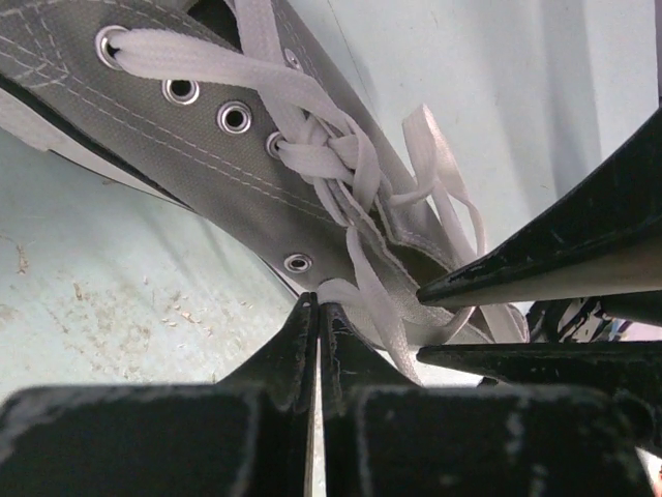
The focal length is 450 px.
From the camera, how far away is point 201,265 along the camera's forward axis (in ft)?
0.553

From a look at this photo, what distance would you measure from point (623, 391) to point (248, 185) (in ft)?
0.334

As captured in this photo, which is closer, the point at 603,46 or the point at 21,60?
the point at 21,60

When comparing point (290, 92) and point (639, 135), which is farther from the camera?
point (290, 92)

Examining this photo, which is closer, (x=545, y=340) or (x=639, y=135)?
(x=639, y=135)

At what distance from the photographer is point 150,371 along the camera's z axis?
0.527 ft

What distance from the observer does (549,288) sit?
0.120 metres

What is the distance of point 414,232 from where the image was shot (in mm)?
157

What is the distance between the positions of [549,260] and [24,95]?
13.0 centimetres

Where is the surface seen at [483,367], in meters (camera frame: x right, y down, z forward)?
(0.042, 0.032, 0.121)

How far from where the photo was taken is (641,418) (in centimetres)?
8.0

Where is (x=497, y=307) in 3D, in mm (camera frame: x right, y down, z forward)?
(63, 22, 168)

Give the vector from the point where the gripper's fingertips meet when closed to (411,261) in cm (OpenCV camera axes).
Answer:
(3.3, -1.3, 0.9)

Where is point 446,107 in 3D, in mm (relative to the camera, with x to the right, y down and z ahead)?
(66, -81, 255)

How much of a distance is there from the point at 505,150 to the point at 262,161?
22.8 cm

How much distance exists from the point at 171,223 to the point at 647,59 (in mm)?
538

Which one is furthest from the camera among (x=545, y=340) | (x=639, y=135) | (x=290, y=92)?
(x=545, y=340)

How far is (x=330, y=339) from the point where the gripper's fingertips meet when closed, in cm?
4.7

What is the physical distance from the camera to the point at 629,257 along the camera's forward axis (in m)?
0.092

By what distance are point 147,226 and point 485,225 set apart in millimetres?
222

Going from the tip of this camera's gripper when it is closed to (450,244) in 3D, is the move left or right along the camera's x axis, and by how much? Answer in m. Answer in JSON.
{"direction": "right", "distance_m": 0.051}

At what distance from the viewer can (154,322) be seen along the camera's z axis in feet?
0.522

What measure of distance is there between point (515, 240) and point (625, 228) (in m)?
0.032

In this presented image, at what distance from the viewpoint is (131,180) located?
13.7 centimetres

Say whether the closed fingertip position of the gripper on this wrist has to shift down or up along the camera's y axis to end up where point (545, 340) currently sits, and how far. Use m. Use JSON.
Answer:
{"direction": "down", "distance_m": 0.059}

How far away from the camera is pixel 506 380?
4.55 inches

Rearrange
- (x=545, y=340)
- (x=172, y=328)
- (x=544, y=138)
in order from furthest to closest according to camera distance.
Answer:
(x=545, y=340)
(x=544, y=138)
(x=172, y=328)
